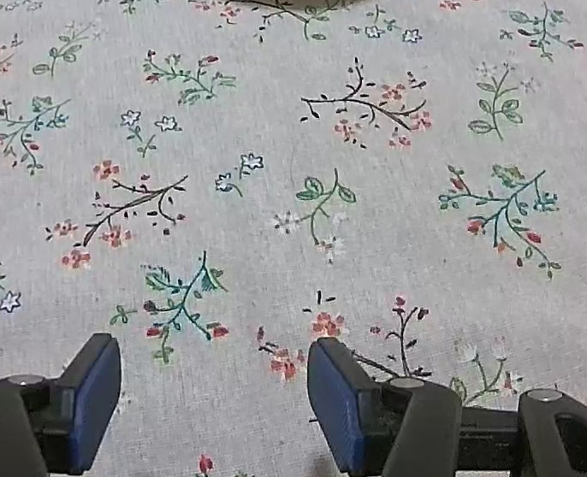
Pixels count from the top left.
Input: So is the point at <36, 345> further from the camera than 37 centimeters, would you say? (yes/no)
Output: No.
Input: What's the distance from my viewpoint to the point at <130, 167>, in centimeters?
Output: 26.3 centimeters.
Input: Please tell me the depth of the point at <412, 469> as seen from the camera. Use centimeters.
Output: 7.3 centimeters.
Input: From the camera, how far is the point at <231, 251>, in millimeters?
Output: 235 millimeters.
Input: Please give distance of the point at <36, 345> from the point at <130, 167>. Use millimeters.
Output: 86 millimeters.
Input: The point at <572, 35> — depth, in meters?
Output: 0.281 meters.
